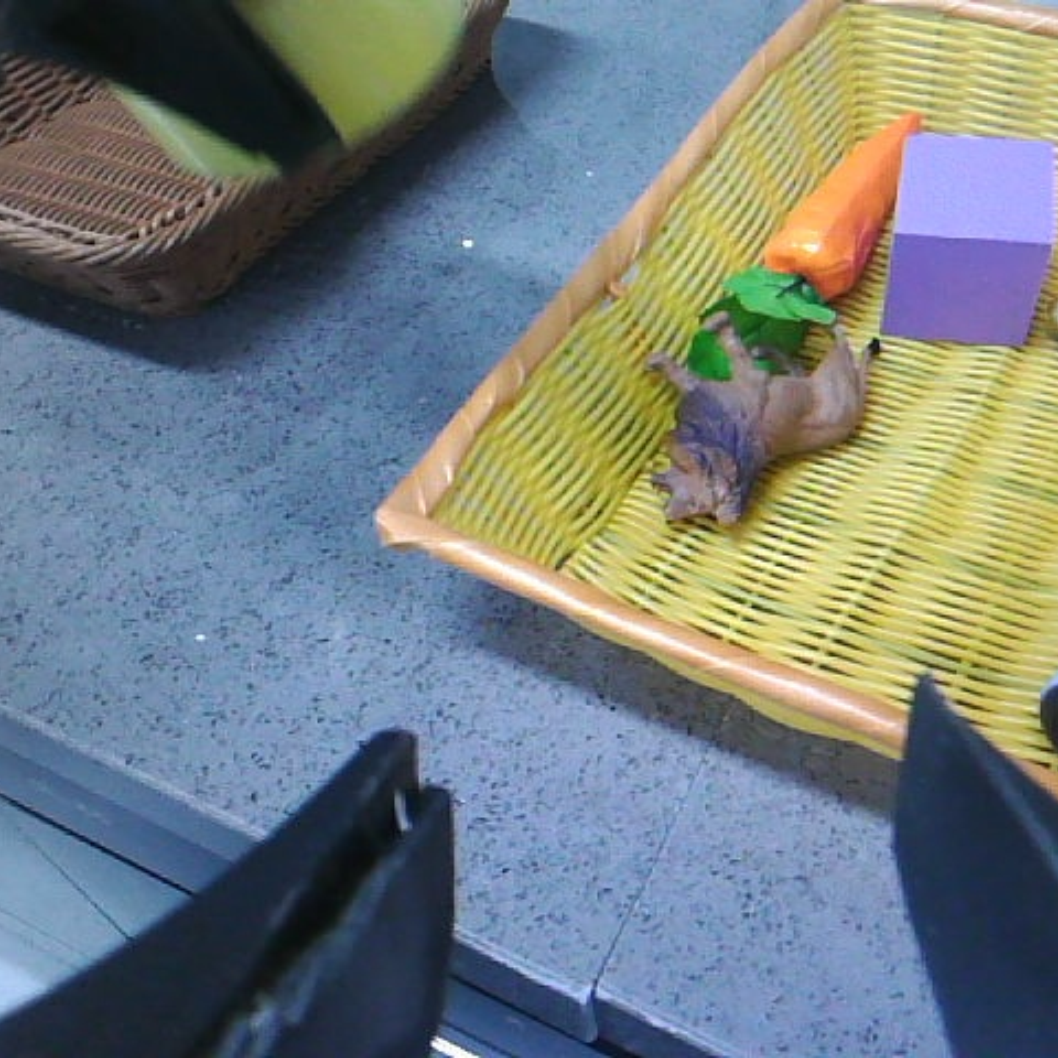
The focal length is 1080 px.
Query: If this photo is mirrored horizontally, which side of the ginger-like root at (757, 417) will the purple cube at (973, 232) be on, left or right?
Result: Left.
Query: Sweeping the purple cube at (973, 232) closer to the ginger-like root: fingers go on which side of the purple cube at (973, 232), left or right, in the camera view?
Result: Right.
